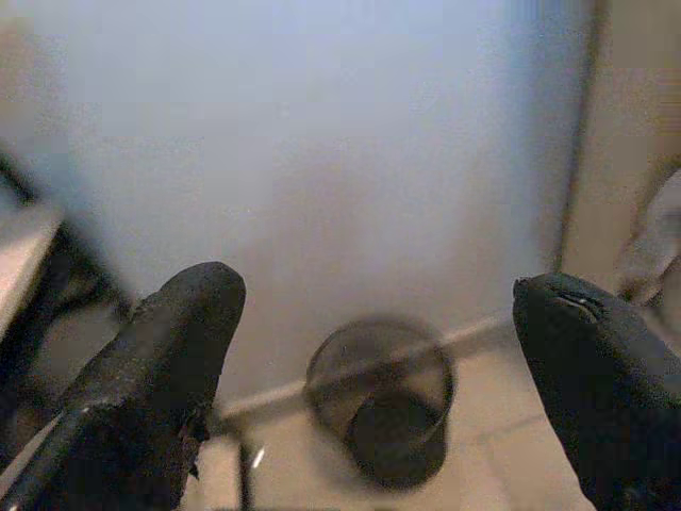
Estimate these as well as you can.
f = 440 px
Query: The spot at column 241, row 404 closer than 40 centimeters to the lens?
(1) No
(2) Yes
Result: (1)
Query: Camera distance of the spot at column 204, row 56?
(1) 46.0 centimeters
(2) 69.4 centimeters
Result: (1)
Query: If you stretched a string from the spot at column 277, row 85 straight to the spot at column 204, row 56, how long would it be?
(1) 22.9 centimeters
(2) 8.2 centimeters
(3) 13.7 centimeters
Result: (2)
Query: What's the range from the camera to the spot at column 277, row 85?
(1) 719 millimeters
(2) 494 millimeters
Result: (2)
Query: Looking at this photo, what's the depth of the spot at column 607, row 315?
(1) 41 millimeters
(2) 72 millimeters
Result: (2)
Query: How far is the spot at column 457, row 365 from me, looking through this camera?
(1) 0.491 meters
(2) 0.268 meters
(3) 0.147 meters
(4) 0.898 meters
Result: (4)
